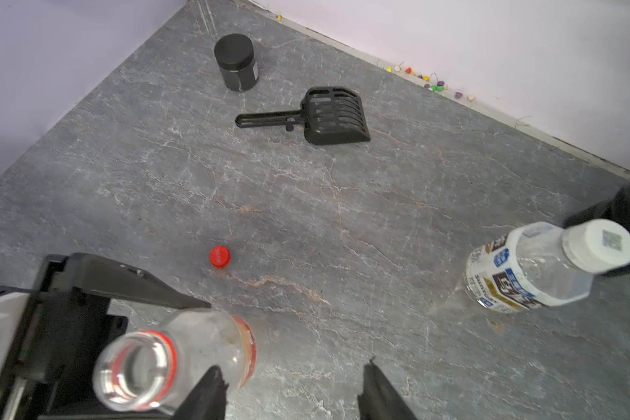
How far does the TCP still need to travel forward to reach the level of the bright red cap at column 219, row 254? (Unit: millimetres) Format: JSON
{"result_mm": 279}
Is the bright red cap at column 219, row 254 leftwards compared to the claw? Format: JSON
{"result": true}
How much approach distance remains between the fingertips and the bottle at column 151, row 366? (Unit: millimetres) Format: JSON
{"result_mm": 28}
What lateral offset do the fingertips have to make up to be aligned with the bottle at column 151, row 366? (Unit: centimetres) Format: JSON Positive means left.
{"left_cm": 6.9}
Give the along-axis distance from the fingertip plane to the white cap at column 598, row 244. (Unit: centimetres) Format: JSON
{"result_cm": 9.2}
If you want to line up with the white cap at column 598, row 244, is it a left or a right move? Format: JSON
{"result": "right"}
